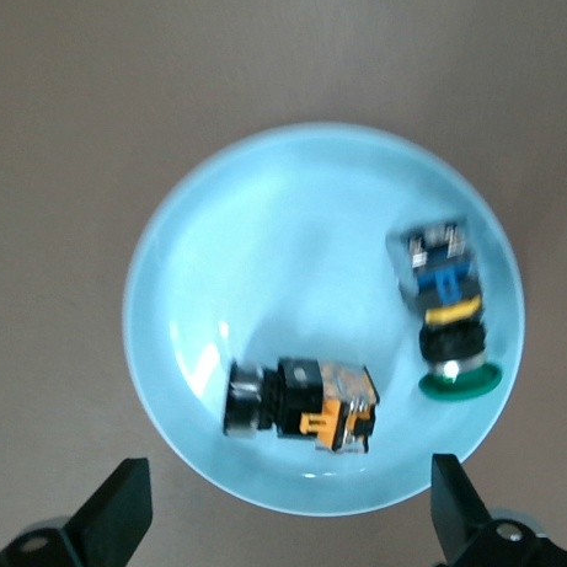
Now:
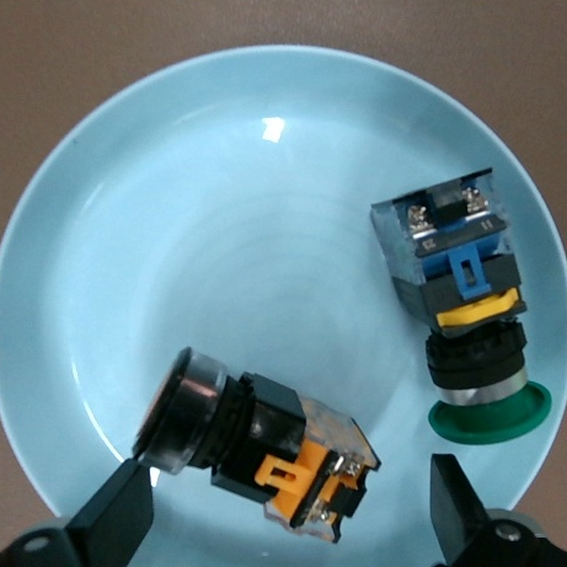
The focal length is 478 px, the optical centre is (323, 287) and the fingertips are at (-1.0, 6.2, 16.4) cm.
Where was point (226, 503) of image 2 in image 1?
[291, 442]
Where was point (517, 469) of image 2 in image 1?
[477, 423]
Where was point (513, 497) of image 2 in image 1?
[473, 442]
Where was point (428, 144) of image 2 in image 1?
[427, 193]
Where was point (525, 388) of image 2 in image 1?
[485, 365]
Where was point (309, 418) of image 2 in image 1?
[326, 382]
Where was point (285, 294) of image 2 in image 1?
[322, 291]
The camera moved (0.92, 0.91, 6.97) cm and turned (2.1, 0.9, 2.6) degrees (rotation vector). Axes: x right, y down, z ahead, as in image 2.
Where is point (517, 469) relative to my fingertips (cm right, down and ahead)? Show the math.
In image 1: (477, 423)
Lens distortion: small
Corrected for the turn = (477, 423) rotated by (-2.1, -0.9, -2.6) degrees = (477, 434)
Disparity in x = 477 - 517 = -40 px
Pixels from centre = 477 - 323 = 154 px
Depth = (focal length × move right - pixels from centre × move ahead) / disparity = (478 × 0.92 - 154 × 6.97) / (-40) = (439.76 - 1073.38) / (-40) = -633.62 / (-40) = 15.8 cm
Right of the camera = (x - centre x) × depth / focal length = (517 - 323) × 15.8 / 478 = 6.4 cm
Down from the camera = (y - centre y) × depth / focal length = (469 - 287) × 15.8 / 478 = 6.0 cm
From the fingertips = (right, down, depth) - fingertips = (6.4, 6.0, 15.8) - (-1.0, 6.2, 16.4) = (7.4, -0.2, -0.6) cm
Between the fingers? no
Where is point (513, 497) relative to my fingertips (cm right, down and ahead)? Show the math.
In image 1: (473, 442)
Lens distortion: small
Corrected for the turn = (473, 442) rotated by (-2.1, -0.9, -2.6) degrees = (474, 454)
Disparity in y = 454 - 497 = -43 px
Pixels from centre = 454 - 287 = 167 px
Depth = (focal length × move down - pixels from centre × move ahead) / disparity = (478 × 0.91 - 167 × 6.97) / (-43) = (434.98 - 1163.99) / (-43) = -729.01 / (-43) = 17.0 cm
Right of the camera = (x - centre x) × depth / focal length = (513 - 323) × 17.0 / 478 = 6.8 cm
Down from the camera = (y - centre y) × depth / focal length = (497 - 287) × 17.0 / 478 = 7.5 cm
From the fingertips = (right, down, depth) - fingertips = (6.8, 7.5, 17.0) - (-1.0, 6.2, 16.4) = (7.8, 1.3, 0.6) cm
Between the fingers? no
